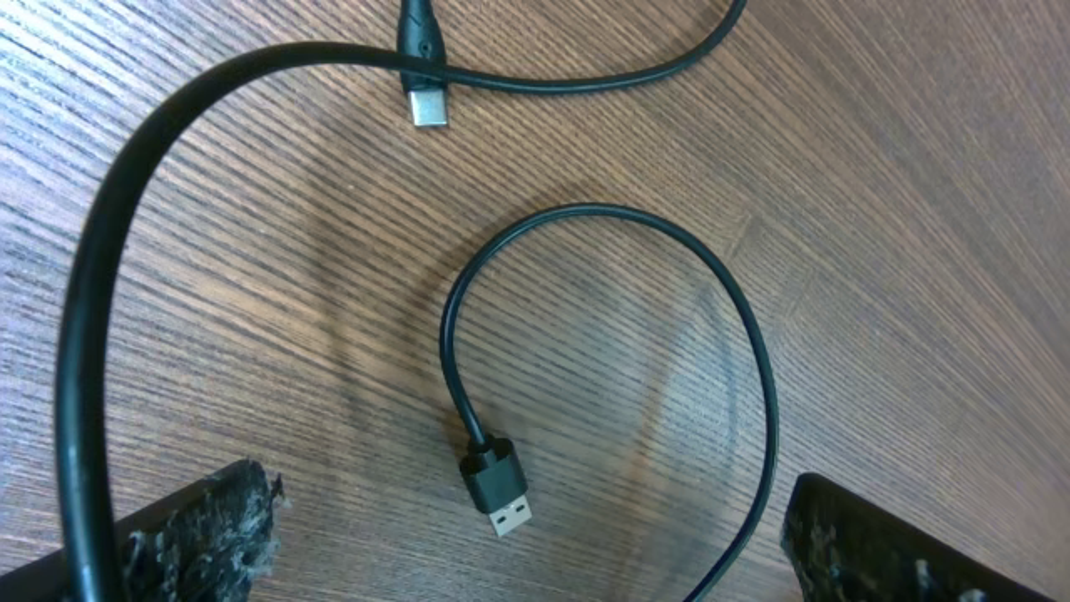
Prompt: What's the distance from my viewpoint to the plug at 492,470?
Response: 14.2 cm

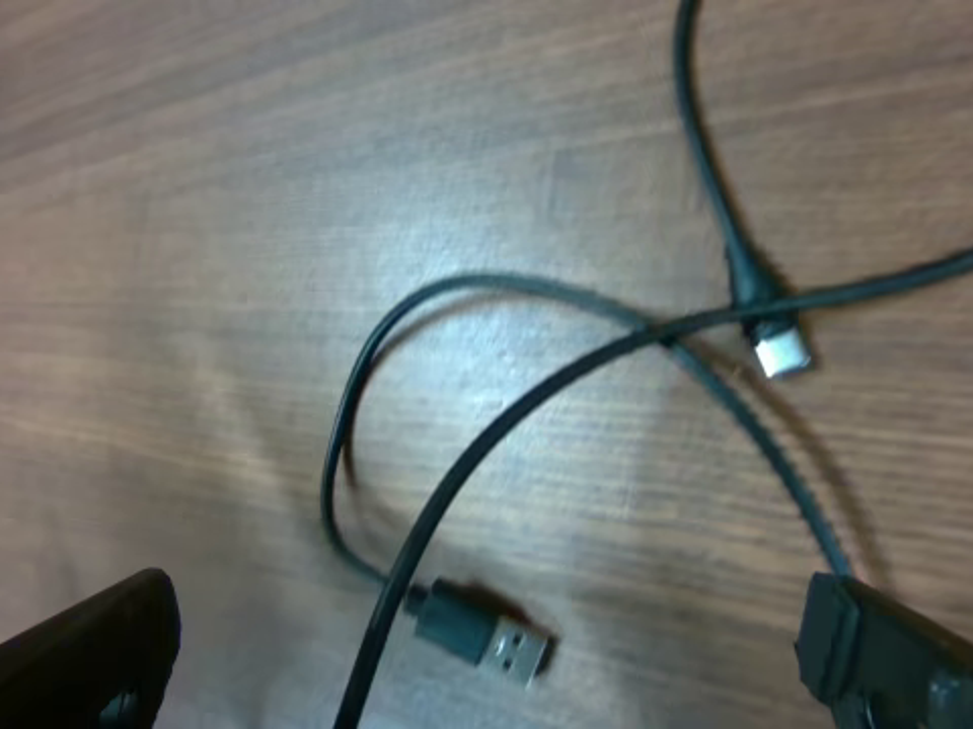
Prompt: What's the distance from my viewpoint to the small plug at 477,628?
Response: 15.0 cm

